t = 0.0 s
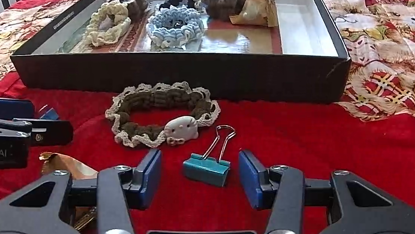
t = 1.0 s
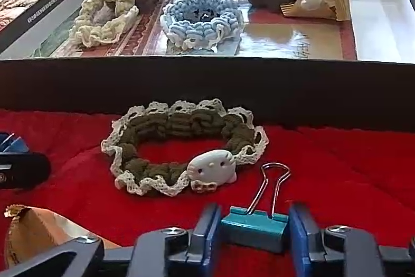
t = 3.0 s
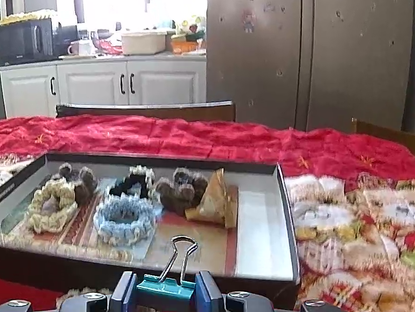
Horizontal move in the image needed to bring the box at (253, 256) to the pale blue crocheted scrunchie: left.
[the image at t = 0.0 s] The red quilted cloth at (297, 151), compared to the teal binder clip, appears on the right side in the image.
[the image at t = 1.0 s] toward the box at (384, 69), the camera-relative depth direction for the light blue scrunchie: closer
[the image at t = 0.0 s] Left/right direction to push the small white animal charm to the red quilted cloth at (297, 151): right.
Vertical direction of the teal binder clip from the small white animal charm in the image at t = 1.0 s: down
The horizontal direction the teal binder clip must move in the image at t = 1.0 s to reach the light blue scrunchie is left.
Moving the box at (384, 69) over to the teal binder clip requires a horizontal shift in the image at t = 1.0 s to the left.
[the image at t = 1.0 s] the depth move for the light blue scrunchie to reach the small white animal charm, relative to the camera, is closer
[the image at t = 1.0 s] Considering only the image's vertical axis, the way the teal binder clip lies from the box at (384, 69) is down.
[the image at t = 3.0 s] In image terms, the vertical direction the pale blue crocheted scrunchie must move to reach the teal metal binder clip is down.
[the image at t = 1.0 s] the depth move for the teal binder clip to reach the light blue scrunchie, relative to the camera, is farther
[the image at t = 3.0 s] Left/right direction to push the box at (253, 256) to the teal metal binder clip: left.
